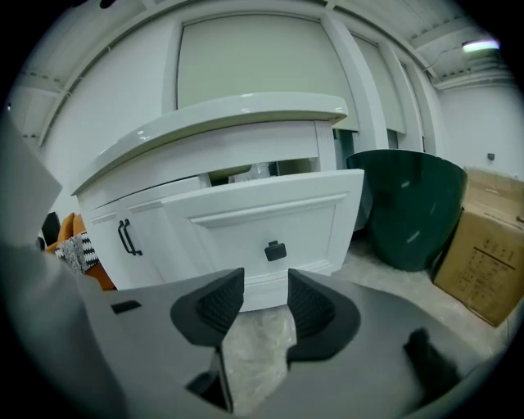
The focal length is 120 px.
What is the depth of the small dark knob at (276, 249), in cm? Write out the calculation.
Physical size ≈ 3.0 cm
Endpoints: (265, 253), (285, 247)
Size in pixels = √((285 - 265)² + (253 - 247)²) = 21 px
Distance from the camera = focal length · physical size / size in pixels = 120 · 3.0 / 21 = 17.1 cm
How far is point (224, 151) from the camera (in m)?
0.257
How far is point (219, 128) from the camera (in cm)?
24.1
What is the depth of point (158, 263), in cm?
31.3
